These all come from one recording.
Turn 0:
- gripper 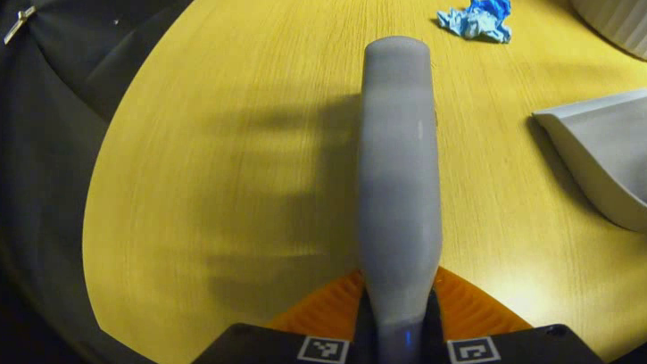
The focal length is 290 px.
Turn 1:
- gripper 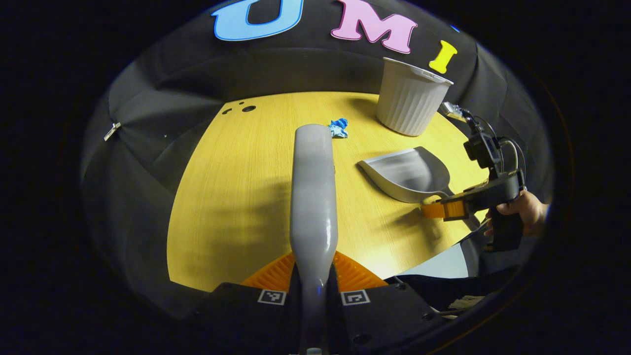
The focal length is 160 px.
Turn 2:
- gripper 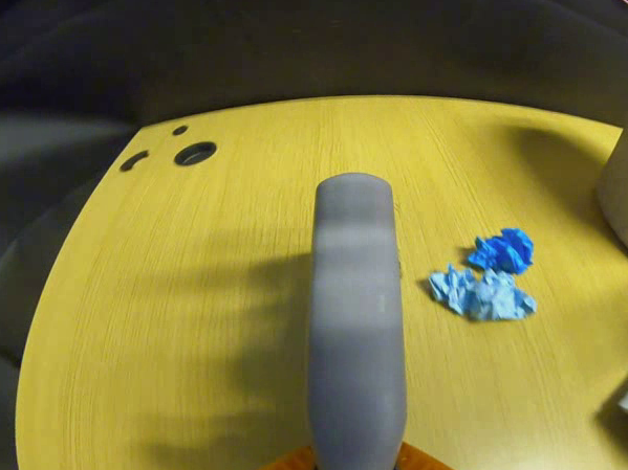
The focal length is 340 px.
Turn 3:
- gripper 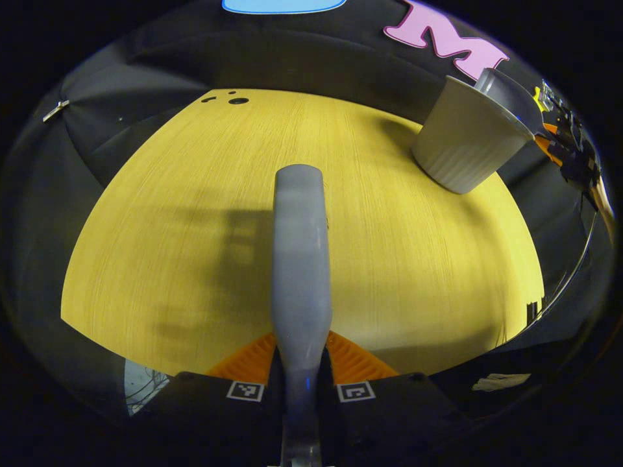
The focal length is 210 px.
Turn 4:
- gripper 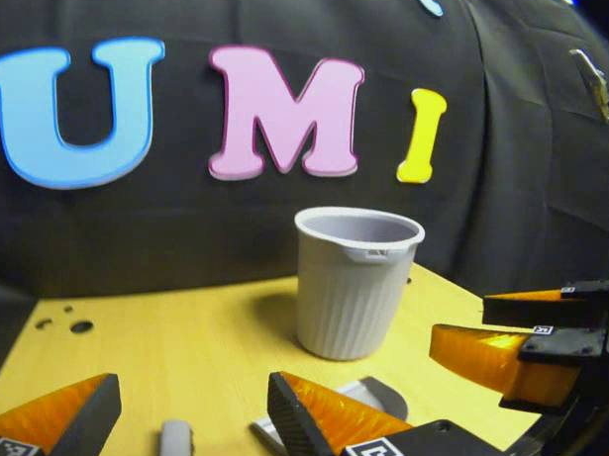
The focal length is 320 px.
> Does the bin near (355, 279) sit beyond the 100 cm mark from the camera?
Nope.
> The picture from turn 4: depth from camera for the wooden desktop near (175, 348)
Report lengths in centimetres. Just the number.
52.9
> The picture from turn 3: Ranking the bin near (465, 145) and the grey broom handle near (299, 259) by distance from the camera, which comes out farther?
bin
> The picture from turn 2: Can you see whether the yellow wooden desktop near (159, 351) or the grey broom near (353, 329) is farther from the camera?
yellow wooden desktop
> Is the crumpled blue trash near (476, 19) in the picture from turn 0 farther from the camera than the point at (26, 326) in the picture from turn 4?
Nope.
